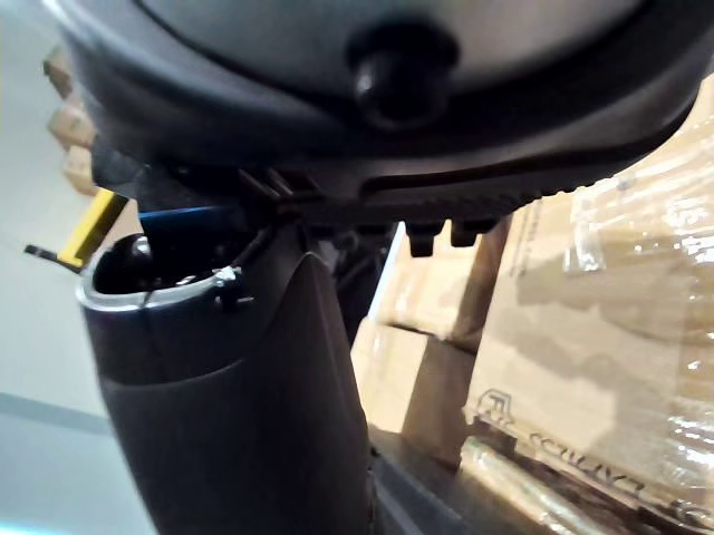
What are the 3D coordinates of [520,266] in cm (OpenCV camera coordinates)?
(9.2, -0.4, 20.0)

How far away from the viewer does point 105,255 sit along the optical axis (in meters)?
0.061

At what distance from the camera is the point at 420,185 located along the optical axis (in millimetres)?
68

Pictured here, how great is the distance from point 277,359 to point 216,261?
0.022 meters

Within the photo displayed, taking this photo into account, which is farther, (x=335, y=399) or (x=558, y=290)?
(x=558, y=290)

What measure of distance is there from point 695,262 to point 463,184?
0.126 metres

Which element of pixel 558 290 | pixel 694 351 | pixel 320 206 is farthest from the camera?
pixel 558 290

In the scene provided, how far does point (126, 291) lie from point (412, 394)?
0.738 ft

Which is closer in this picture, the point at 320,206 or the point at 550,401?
the point at 320,206

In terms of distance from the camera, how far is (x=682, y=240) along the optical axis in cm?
13.6

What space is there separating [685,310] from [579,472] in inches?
2.98

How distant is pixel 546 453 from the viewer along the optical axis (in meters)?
0.150

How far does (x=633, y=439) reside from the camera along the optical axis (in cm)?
12.7

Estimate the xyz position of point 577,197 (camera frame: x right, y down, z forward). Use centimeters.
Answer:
(11.5, -4.1, 18.3)

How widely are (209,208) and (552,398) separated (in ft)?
0.546

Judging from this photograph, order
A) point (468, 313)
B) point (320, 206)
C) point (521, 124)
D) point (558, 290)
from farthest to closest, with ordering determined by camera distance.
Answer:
1. point (468, 313)
2. point (558, 290)
3. point (320, 206)
4. point (521, 124)

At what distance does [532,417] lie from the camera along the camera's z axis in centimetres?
16.2

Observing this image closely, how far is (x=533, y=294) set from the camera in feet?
0.609

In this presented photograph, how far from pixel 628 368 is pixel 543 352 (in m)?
0.037

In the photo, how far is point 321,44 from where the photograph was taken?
4.5 cm

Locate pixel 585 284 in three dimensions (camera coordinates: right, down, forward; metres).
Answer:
(0.107, 0.006, 0.164)

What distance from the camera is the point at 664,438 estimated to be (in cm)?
12.0

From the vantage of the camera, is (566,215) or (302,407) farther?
(566,215)
